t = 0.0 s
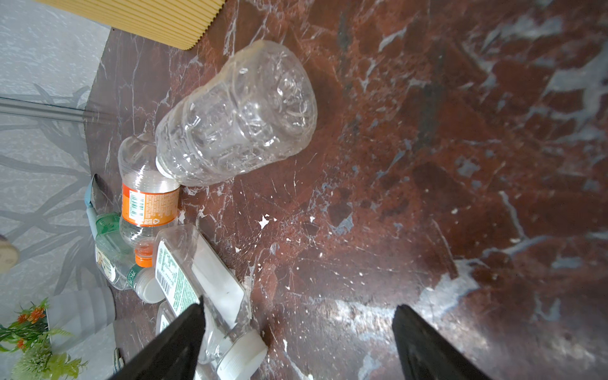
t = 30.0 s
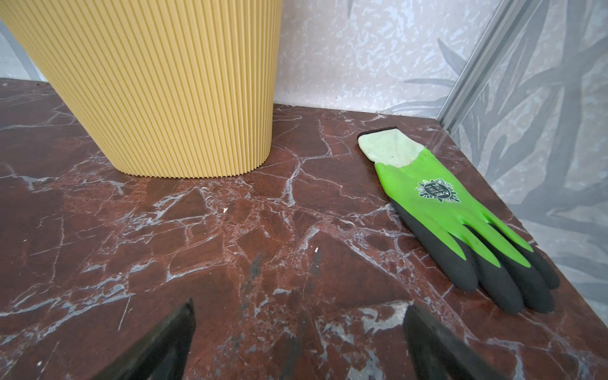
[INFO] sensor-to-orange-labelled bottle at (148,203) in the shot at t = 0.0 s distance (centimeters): 23.7
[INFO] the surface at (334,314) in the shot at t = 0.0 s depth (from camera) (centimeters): 15.0
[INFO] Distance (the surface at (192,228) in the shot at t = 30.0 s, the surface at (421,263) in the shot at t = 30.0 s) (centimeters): 22.2
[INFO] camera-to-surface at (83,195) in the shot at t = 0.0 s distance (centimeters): 66.6
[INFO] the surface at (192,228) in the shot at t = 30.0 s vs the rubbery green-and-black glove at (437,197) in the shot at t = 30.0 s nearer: surface at (192,228) in the shot at t = 30.0 s
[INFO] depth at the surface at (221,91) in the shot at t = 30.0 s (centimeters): 18.3
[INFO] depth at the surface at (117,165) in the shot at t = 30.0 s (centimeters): 23.4
